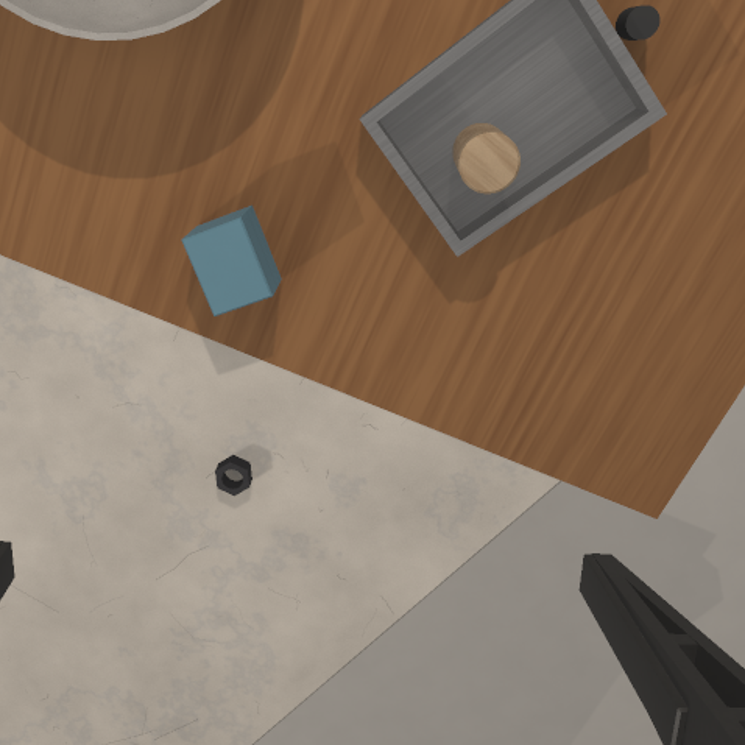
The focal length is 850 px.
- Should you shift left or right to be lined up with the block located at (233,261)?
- Left
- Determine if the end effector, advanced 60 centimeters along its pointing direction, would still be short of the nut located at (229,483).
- Nope
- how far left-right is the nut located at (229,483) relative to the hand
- 4.2 centimeters to the left
